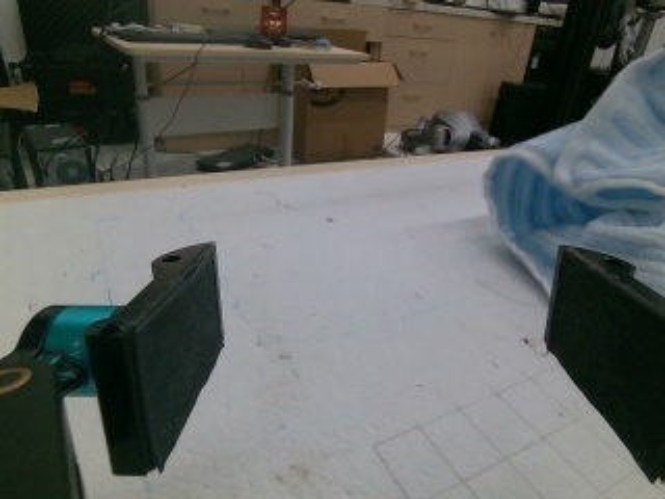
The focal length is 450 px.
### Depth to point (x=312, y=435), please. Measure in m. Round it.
0.16 m

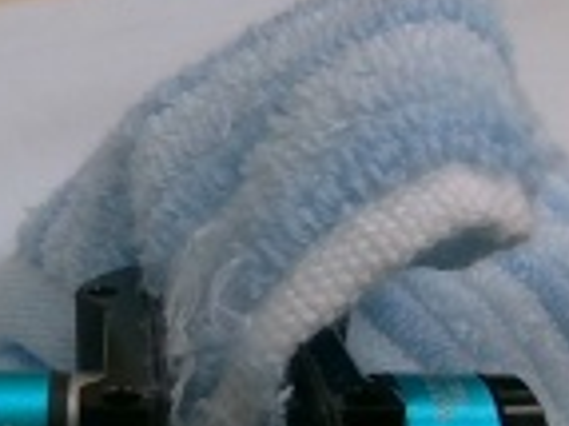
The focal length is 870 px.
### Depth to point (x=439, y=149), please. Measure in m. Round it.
0.10 m

